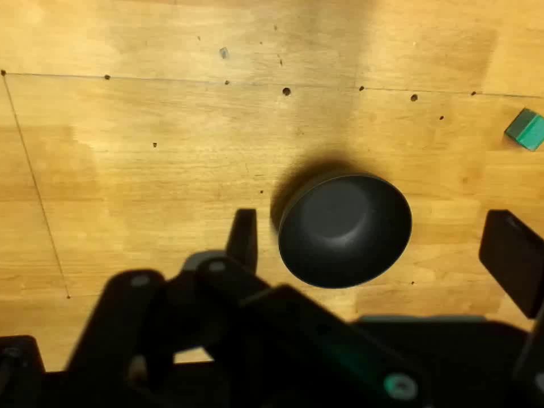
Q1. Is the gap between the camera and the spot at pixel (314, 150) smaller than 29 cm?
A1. Nope.

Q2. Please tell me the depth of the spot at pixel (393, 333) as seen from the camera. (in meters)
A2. 0.090

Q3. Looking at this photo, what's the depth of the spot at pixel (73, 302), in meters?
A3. 0.596

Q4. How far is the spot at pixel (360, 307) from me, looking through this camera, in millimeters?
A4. 637

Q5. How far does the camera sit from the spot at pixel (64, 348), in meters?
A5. 0.637

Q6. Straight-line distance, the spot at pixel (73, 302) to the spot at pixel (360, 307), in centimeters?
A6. 41.5

